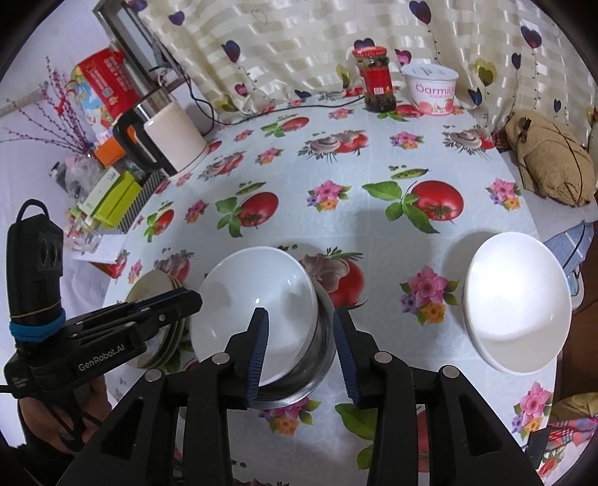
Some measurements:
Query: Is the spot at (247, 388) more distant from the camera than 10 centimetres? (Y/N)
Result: N
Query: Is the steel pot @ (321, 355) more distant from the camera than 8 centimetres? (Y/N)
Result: Y
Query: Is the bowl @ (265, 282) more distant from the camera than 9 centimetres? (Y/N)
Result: Y
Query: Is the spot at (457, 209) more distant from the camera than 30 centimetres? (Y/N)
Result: N
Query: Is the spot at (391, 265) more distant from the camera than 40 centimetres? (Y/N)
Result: N
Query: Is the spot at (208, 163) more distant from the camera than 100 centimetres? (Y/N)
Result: N
